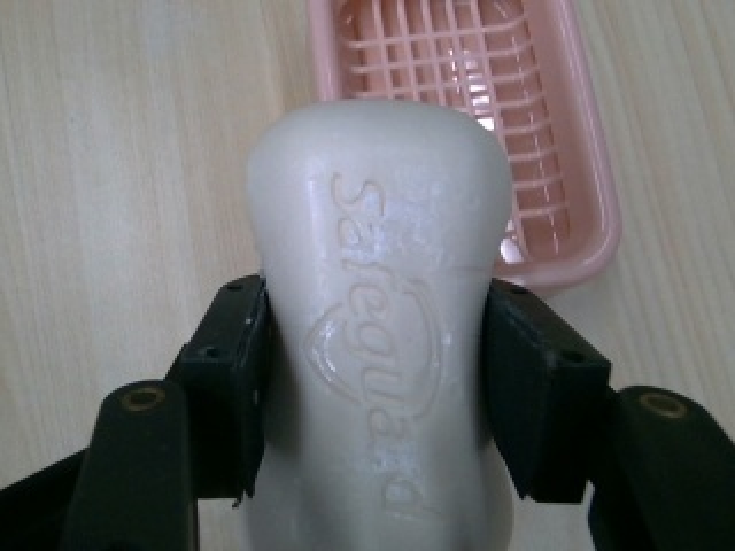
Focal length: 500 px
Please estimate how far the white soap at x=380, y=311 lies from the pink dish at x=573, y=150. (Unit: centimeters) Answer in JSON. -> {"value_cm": 12.0}
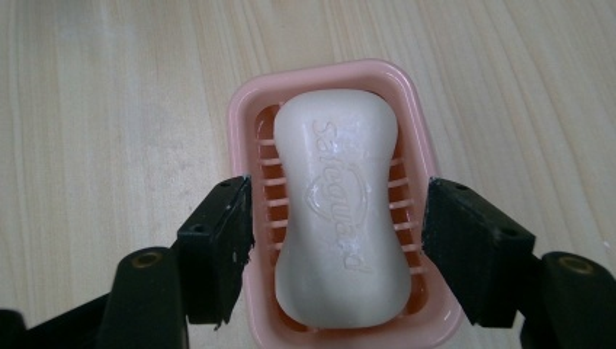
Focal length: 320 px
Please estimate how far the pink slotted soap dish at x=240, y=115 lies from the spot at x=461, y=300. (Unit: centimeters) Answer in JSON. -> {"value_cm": 10.7}
